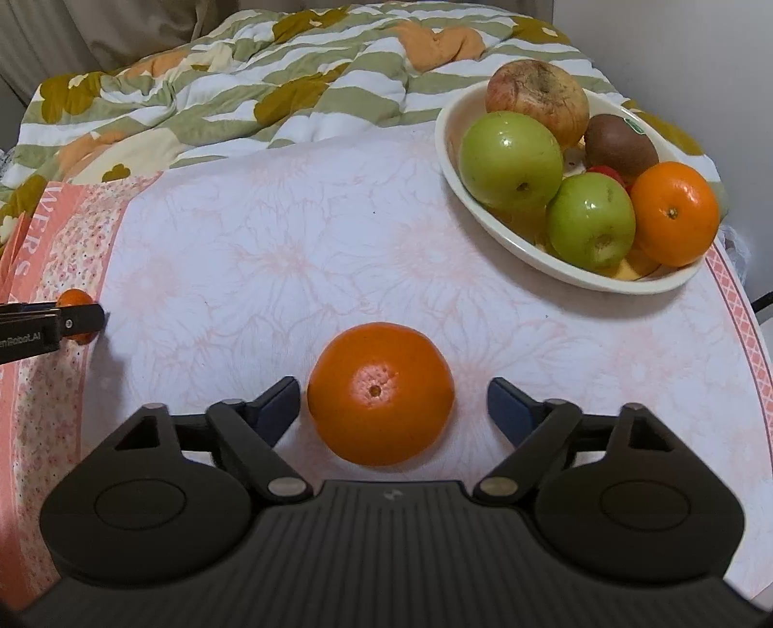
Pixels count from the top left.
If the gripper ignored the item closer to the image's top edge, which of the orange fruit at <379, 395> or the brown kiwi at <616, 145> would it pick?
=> the orange fruit
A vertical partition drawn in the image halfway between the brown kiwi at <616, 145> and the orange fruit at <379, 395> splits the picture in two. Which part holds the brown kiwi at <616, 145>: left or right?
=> right
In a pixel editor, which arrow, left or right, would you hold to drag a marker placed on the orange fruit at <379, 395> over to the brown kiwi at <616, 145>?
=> right
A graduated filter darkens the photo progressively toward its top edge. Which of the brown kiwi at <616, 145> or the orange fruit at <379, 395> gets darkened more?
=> the brown kiwi
